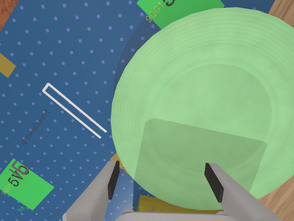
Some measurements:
Question: What is the depth value of the plate @ x=209, y=106? In cm, please. Round it. Tell me briefly.
Answer: Somewhere near 20 centimeters.

Question: how far away is the point at x=94, y=96 from the camera in this shot
In cm, please. Round it. Tell me briefly.
Answer: Maybe 21 centimeters.

Question: Find the depth of the point at x=22, y=31. In cm, please. Round it. Answer in a sentence.
Answer: I'd say 19 centimeters.

Question: camera to the point at x=280, y=78 distance pls
In cm, please. Round it. Answer in a sentence.
Answer: The point at x=280, y=78 sits about 19 centimeters away.

Question: In this picture, how far from the camera is the point at x=79, y=140? In cm, please. Round it. Answer in a sentence.
Answer: That's 23 centimeters.

Question: Could you check which is nearer to the camera, the point at x=54, y=48 or the point at x=79, y=185? Answer in a sentence.
Answer: Pretty sure it's the point at x=54, y=48.

Question: distance between the plate @ x=209, y=106 and the point at x=79, y=185? In cm, please. Round it. Tell me briefly.
Answer: Around 23 centimeters, point to point.

Question: Work out how far the point at x=169, y=57 is from the camera's viewpoint. In cm, please. Round it. Answer in a sentence.
Answer: That's 18 centimeters.

